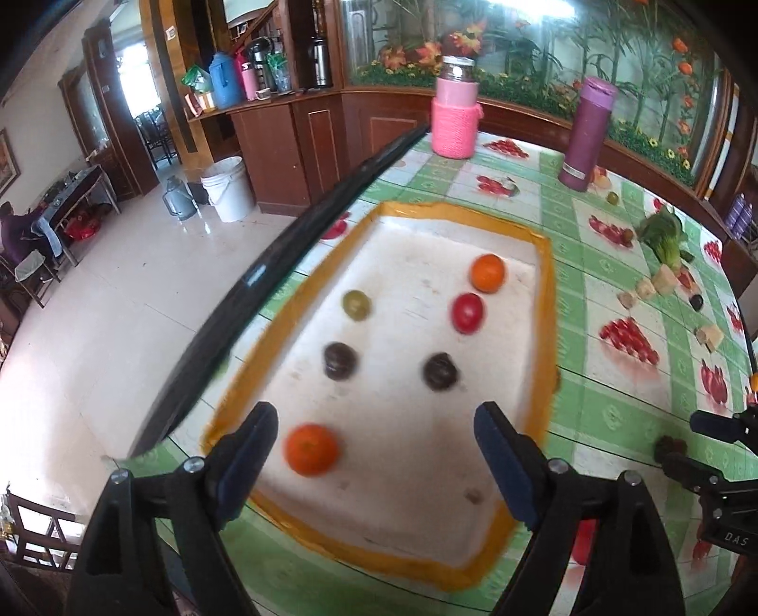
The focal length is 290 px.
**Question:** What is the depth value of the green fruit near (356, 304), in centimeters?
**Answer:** 23 centimeters.

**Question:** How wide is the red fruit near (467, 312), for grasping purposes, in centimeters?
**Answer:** 3 centimeters.

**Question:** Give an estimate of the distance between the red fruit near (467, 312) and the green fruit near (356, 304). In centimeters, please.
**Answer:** 9 centimeters.

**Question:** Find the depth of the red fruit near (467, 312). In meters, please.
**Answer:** 0.22 meters.

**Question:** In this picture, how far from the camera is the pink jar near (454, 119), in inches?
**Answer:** 14 inches.

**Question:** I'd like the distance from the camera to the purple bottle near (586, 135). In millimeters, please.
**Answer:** 300 millimeters.

